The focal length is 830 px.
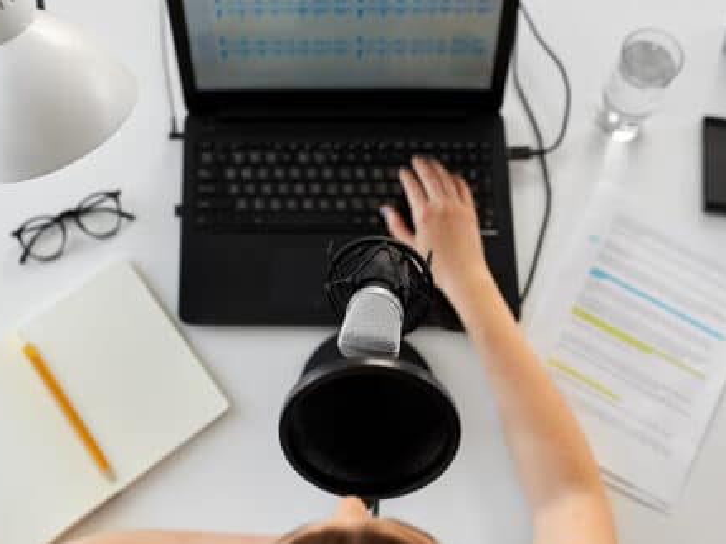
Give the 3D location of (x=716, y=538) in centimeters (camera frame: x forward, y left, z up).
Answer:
(85, -36, -27)

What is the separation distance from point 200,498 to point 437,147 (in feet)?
1.52

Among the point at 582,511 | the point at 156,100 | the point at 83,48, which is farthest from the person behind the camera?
the point at 156,100

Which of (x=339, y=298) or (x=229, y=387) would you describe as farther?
(x=229, y=387)

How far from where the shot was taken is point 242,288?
2.99 ft

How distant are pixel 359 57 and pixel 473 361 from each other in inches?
14.0

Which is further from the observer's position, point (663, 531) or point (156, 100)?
point (156, 100)

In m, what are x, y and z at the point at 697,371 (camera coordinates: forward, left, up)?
(0.91, -0.37, -0.11)

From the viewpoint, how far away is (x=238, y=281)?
913 mm

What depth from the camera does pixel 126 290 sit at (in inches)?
35.9

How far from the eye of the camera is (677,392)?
900 millimetres

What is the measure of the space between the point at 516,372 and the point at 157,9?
634 mm

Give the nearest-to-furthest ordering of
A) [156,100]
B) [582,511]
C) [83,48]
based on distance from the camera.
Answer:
[83,48]
[582,511]
[156,100]

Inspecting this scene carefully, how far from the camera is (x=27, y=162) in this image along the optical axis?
58 centimetres

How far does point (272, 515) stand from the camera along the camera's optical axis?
84 centimetres

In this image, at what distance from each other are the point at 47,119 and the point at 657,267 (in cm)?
68

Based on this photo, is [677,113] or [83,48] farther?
[677,113]

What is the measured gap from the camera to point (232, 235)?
0.93m

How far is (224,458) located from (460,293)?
0.30 m

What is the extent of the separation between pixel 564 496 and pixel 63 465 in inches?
19.8

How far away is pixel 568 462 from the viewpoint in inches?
32.4

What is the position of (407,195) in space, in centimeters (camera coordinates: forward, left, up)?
(94, -5, 9)

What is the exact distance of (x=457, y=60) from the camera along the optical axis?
909mm
